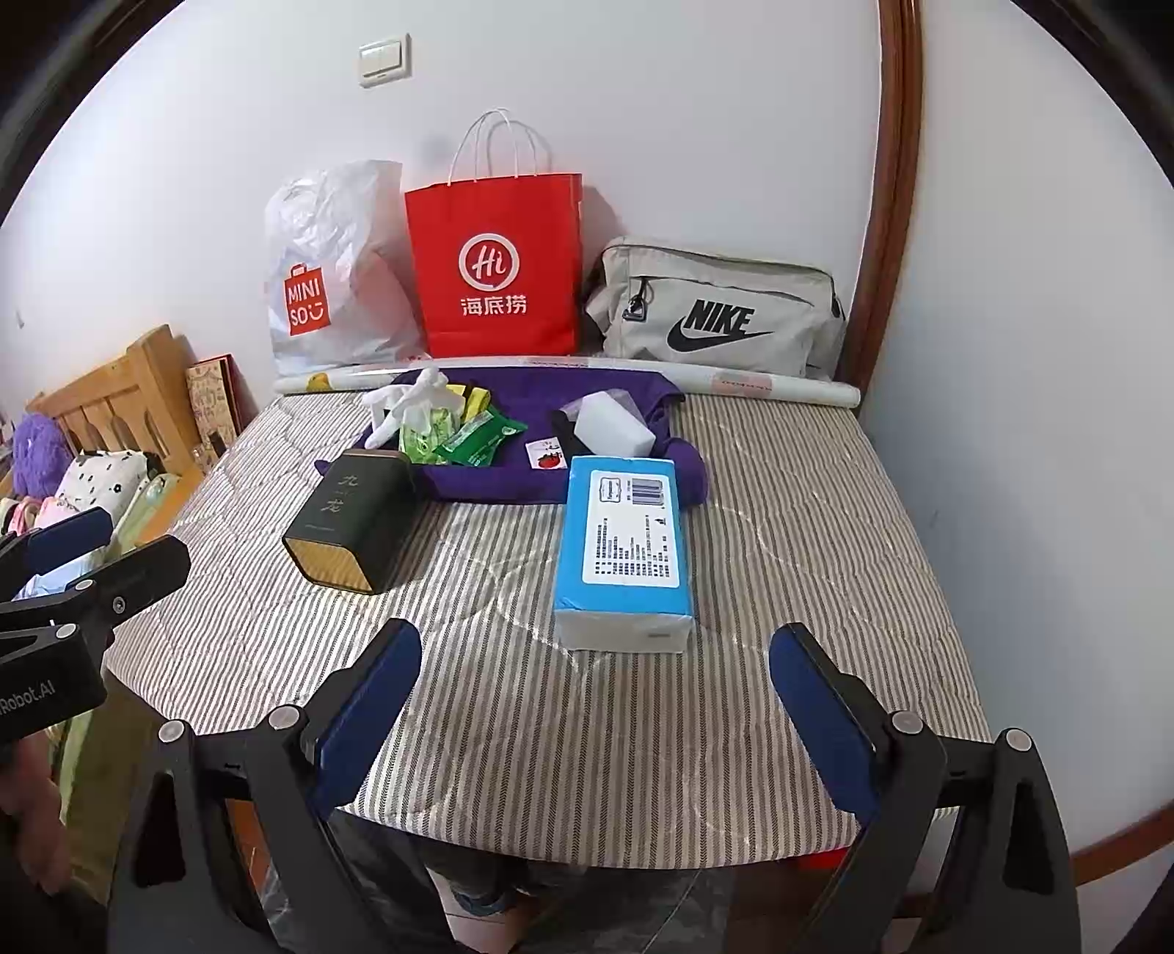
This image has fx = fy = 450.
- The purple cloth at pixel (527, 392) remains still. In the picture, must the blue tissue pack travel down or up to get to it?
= up
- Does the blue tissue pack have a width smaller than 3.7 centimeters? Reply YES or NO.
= NO.
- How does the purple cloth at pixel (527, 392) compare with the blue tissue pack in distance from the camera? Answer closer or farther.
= farther
